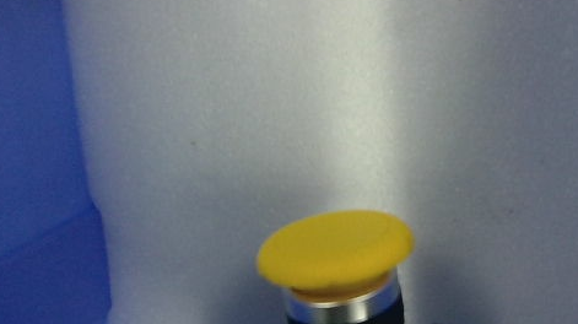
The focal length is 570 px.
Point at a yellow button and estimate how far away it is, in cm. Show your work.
Location: (335, 250)
Opposite edges: (258, 258), (412, 246)
Size in pixels = sqrt((412 - 258)**2 + (258 - 246)**2) = 154 px
Actual size ~ 4.0 cm
Distance from the camera = focal length * actual size / size in pixels = 570 * 4.0 / 154 = 14.8 cm
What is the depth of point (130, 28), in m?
0.18
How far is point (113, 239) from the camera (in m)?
0.19
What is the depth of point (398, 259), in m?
0.15
